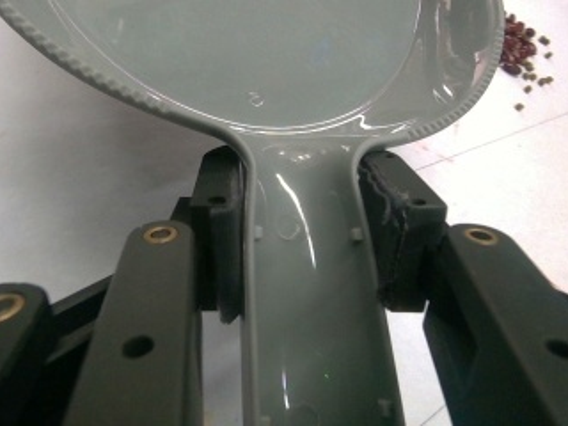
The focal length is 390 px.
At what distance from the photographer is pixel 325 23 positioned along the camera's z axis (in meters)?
0.146

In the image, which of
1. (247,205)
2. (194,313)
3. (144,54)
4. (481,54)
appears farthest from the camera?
(481,54)

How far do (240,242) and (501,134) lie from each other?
0.217 meters

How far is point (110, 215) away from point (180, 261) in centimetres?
8.2

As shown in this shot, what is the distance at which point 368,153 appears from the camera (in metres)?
0.107

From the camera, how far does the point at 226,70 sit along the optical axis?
0.128 metres

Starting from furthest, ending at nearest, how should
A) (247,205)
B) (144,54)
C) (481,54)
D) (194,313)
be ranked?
(481,54), (144,54), (247,205), (194,313)

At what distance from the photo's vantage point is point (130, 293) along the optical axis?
62 millimetres

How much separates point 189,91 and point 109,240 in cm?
6.0

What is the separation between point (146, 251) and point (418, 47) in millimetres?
136

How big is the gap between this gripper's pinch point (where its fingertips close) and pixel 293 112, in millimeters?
37

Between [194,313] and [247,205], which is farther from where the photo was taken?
[247,205]

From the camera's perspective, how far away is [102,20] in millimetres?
113

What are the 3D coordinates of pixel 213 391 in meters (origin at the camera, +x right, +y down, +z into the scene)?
(-0.023, 0.058, 0.125)

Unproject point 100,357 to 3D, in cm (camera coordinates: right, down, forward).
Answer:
(-2.5, 2.0, 5.1)

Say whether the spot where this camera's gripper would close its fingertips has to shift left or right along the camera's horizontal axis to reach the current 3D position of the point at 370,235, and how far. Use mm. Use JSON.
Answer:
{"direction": "right", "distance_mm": 19}

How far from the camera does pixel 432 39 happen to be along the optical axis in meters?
0.154

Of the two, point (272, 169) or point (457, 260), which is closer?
point (457, 260)

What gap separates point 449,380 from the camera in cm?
7.6

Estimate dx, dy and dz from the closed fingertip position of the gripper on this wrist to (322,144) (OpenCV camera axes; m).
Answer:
(0.009, -0.015, 0.001)

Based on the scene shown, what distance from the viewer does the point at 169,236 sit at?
77 millimetres

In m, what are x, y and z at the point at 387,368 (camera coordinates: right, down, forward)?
(0.022, 0.032, 0.081)

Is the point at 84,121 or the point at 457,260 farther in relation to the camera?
the point at 84,121

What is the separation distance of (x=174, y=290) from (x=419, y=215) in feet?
0.167

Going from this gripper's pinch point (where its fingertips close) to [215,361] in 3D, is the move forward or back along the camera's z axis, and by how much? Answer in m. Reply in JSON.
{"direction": "forward", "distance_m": 0.022}

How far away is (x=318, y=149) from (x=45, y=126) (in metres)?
0.109

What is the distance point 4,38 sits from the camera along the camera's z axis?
15.5 cm
